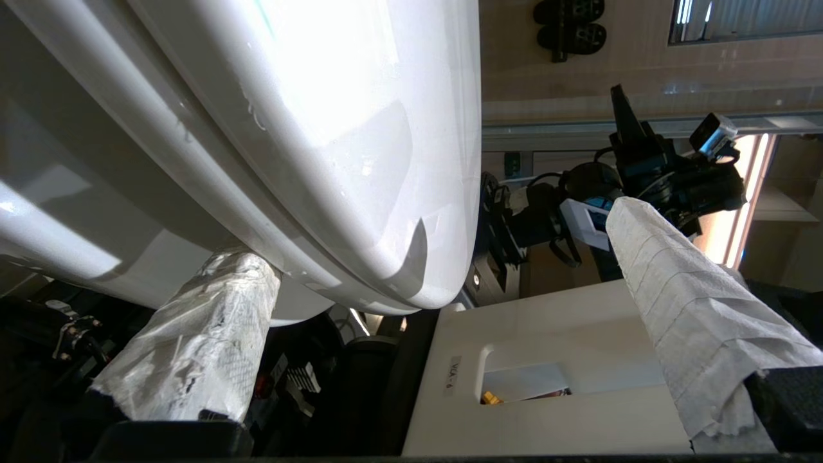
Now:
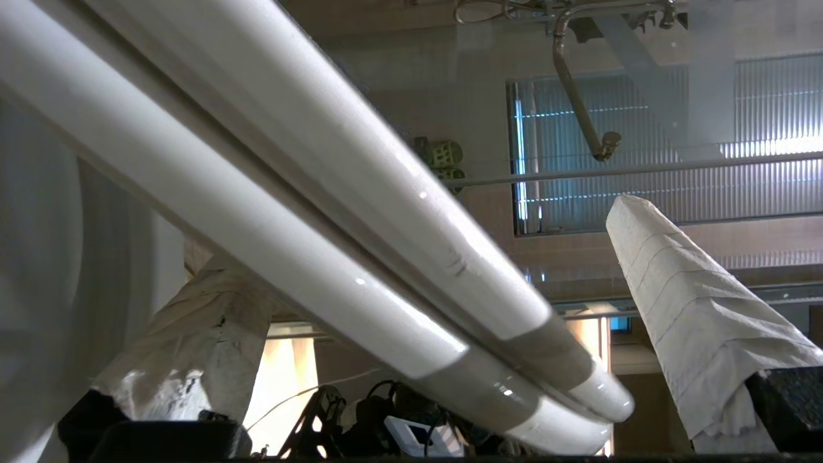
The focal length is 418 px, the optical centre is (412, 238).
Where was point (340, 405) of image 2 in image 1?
[505, 191]
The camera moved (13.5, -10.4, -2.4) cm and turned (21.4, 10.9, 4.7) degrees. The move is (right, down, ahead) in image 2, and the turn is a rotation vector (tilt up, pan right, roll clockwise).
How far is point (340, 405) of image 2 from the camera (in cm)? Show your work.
In image 1: (505, 191)
Lens distortion: small
Without the rotation = (505, 191) rotated by (-21.4, -10.9, -4.7) degrees = (427, 345)
Shift in x = 427 - 340 = 87 px
Pixels from centre = 427 - 412 = 15 px
Depth = (focal length · move right - pixels from centre · move ahead) / shift = (418 · 13.5 - 15 · (-2.4)) / 87 = (5643 - (-36)) / 87 = 5679 / 87 = 65.3 cm
